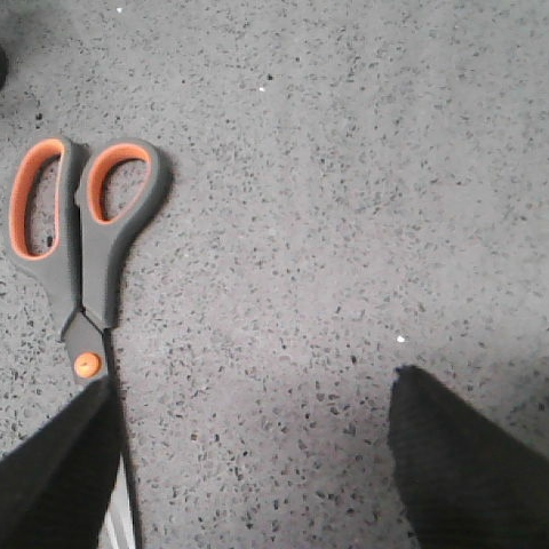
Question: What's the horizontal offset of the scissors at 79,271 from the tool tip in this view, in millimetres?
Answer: left: 77

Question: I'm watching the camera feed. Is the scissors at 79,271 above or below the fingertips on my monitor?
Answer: above

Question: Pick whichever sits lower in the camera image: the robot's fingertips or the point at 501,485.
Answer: the point at 501,485

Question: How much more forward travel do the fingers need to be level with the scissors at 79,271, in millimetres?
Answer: 132

